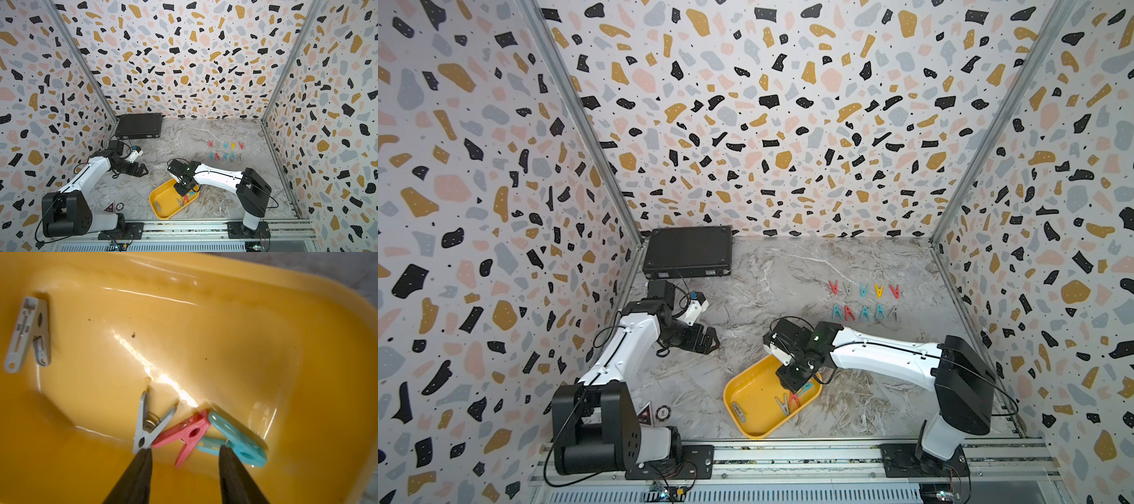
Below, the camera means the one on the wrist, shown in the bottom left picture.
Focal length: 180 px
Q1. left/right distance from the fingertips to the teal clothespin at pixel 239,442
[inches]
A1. 1.6 in to the right

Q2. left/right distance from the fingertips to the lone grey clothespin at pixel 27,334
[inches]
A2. 4.8 in to the left

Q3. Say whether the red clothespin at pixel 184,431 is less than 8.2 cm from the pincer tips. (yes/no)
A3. Yes

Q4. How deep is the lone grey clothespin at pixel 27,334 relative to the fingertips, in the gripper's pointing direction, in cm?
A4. 6.7 cm

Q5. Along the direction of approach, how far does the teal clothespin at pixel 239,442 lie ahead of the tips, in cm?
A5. 3.7 cm

